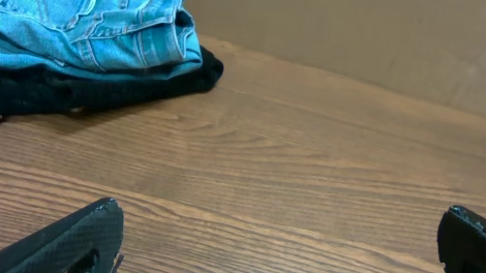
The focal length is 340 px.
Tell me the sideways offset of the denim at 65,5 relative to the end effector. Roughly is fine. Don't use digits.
Left: ten inches.
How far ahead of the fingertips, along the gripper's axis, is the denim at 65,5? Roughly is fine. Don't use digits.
Thirteen inches.
